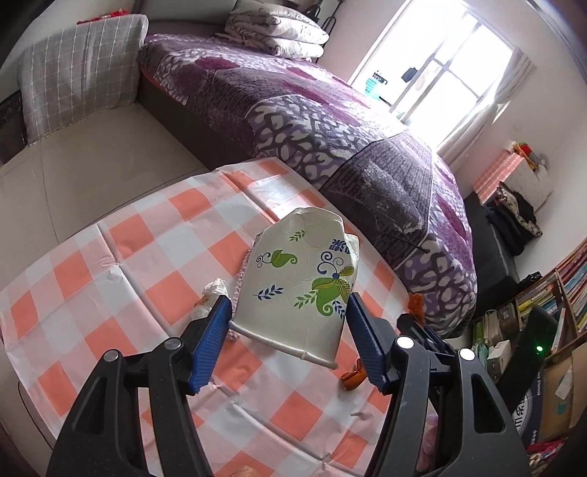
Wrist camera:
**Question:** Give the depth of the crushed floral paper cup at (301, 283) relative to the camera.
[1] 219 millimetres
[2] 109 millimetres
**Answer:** 2

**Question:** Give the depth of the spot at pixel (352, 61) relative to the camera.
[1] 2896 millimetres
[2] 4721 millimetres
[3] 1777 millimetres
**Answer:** 3

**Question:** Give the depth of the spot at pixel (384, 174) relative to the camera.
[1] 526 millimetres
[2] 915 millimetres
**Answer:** 1

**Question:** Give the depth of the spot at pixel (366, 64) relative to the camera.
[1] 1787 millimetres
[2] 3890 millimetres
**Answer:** 1

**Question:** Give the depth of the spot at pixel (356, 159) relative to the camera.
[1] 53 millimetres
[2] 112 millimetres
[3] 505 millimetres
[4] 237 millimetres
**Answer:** 3

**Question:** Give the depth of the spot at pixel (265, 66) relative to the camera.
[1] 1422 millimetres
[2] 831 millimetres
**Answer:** 2

